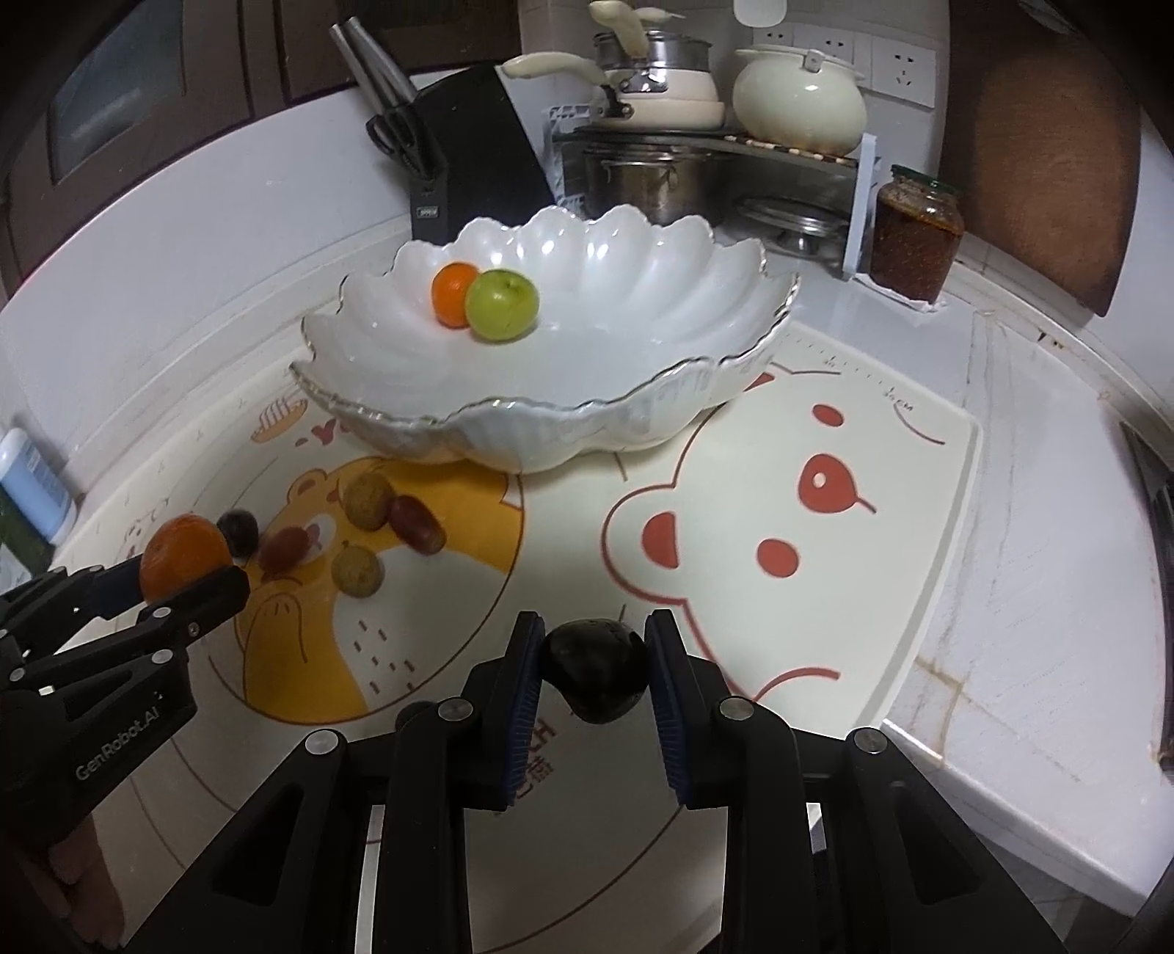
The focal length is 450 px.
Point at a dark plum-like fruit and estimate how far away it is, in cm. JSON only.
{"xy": [593, 671], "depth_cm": 10.4}
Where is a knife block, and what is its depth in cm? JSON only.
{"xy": [469, 161], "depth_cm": 34.6}
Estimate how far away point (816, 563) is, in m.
0.177
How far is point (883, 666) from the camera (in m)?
0.143
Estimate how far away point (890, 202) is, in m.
0.306
